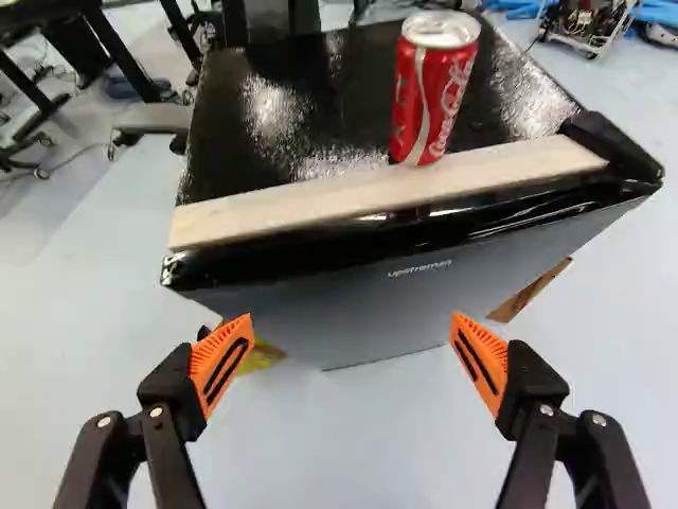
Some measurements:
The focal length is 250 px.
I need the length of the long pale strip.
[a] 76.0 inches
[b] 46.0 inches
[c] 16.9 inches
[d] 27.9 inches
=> c
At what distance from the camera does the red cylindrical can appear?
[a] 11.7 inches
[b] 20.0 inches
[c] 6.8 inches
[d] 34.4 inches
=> c
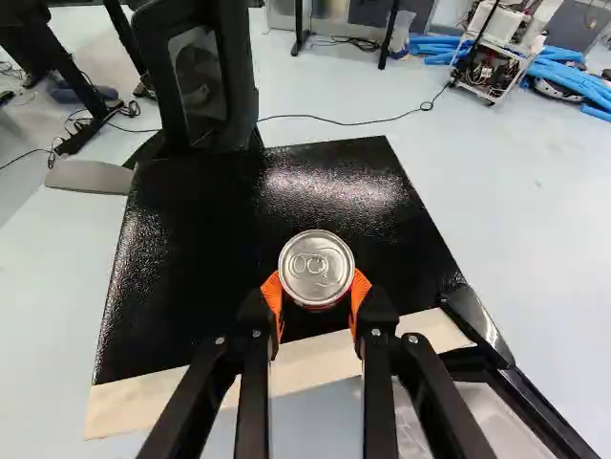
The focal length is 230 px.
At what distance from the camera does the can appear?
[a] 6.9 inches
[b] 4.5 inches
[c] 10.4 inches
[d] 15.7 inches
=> a
